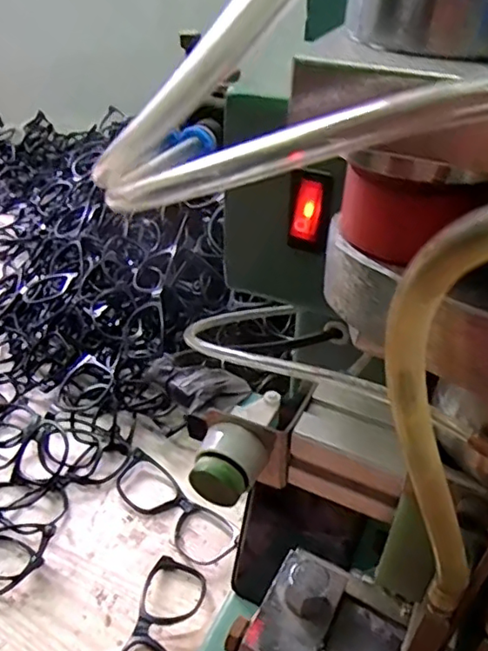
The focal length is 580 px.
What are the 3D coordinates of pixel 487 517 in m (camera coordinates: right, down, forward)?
(0.064, 0.051, 0.152)

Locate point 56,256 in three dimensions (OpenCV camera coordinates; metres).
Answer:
(-0.235, -0.086, 0.723)

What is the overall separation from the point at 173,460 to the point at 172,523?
80mm

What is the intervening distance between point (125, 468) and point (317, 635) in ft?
1.150

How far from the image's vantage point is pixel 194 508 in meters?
0.540

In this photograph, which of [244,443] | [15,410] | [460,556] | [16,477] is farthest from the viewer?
[15,410]

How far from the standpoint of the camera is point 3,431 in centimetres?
61.3

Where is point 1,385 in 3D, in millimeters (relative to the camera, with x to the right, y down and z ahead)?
(-280, 69, 657)

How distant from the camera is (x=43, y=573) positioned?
1.607 ft

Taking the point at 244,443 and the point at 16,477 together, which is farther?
the point at 16,477

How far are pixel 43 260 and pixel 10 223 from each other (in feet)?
0.645

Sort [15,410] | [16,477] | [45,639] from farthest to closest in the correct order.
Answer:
[15,410] → [16,477] → [45,639]

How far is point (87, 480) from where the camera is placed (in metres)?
0.562

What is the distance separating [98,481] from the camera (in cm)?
56.7

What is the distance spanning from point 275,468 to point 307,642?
0.107m

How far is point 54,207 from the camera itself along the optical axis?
0.851 m

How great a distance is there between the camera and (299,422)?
19.8cm

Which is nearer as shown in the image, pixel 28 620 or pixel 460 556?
pixel 460 556

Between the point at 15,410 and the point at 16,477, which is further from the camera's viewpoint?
the point at 15,410

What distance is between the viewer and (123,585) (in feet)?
1.578

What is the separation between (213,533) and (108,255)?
13.06 inches

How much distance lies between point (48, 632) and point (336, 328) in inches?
13.75

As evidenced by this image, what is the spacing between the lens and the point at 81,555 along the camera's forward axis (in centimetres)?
50.6
